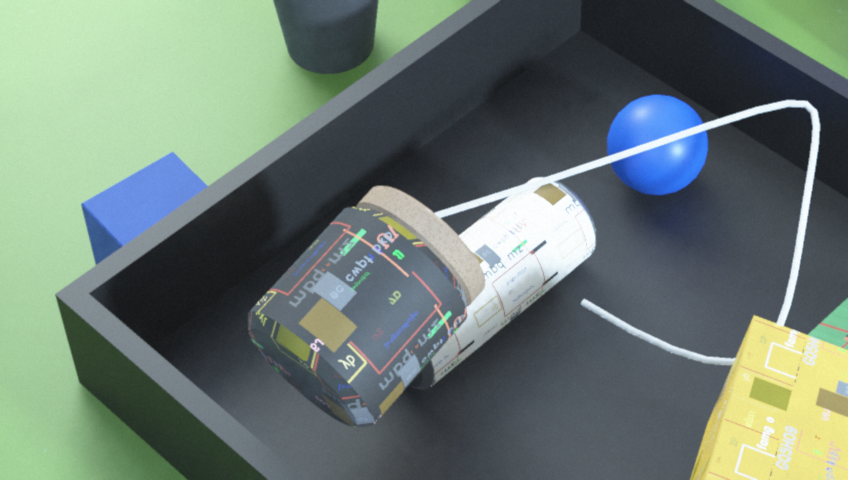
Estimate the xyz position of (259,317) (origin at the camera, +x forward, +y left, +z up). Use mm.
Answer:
(915, 78, -37)

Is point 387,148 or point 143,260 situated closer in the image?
point 143,260

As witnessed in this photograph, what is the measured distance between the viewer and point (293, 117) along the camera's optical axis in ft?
3.81

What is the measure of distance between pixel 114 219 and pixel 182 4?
9.51 inches

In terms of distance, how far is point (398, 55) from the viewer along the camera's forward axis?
3.561ft

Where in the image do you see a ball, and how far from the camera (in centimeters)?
(663, 159), 106.7 centimeters

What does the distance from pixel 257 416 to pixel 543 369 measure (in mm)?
154

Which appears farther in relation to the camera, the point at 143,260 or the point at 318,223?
the point at 318,223

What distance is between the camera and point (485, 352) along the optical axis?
103.6cm

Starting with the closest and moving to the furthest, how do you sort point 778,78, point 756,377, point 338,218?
point 756,377, point 338,218, point 778,78

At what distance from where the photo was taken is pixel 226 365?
103.5 centimetres

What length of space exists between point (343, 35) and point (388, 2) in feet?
0.26

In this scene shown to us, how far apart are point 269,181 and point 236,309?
7.5cm

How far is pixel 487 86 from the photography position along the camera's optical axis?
3.788 feet

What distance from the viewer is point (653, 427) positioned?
100.1cm

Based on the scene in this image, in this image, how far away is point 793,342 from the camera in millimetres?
907

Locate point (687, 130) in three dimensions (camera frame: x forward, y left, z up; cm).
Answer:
(103.8, -14.2, 5.9)

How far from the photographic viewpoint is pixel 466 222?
109.8 centimetres
